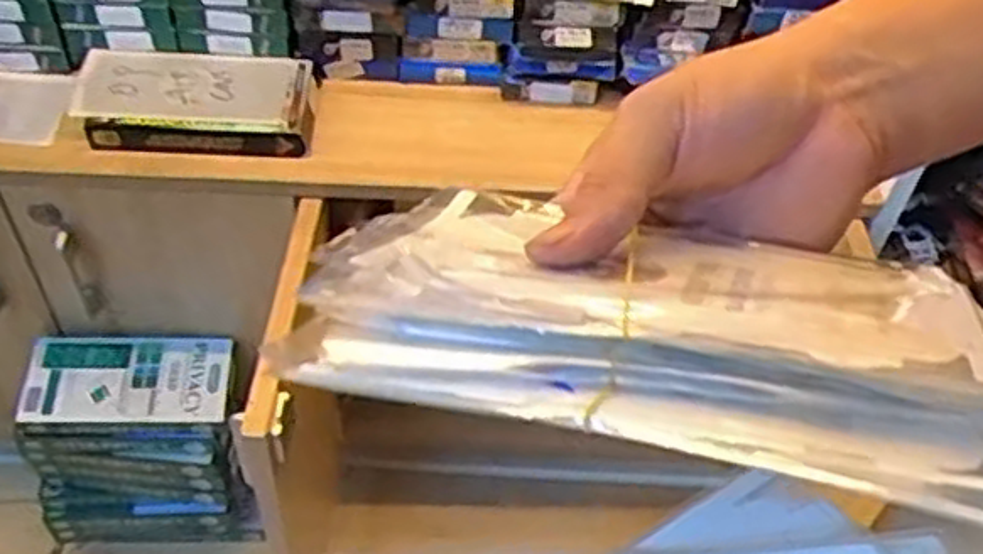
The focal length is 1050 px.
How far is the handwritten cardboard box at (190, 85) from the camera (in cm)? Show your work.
Opposite edges: (74, 85), (308, 97)
Actual size: about 19.8 cm
Size in pixels = sqrt((308 - 74)^2 + (97 - 85)^2) = 234 px
Depth = focal length * actual size / size in pixels = 1050 * 19.8 / 234 = 88.8 cm
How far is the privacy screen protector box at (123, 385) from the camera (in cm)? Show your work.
Opposite edges: (23, 380), (230, 380)
Actual size: about 19.5 cm
Size in pixels = 230 - 23 = 207 px
Depth = focal length * actual size / size in pixels = 1050 * 19.5 / 207 = 98.9 cm
